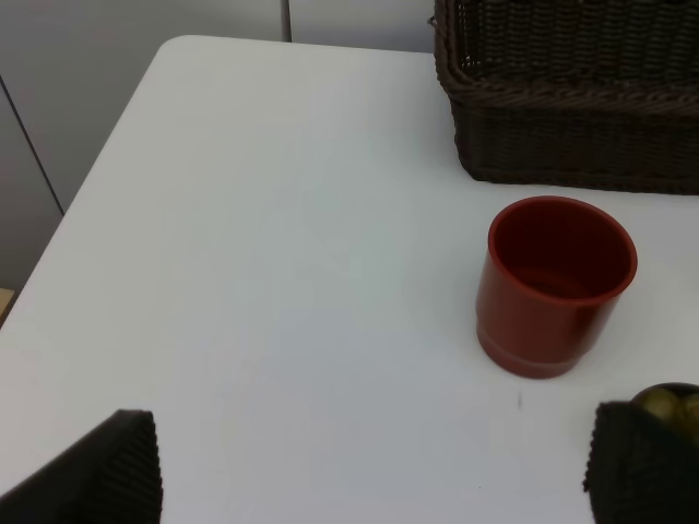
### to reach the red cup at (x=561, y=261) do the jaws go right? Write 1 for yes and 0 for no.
1

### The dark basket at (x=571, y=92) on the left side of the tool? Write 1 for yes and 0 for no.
0

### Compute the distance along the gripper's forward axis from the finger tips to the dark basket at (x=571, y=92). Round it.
Approximately 34 cm

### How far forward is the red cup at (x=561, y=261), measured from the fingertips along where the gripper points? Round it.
Approximately 29 cm

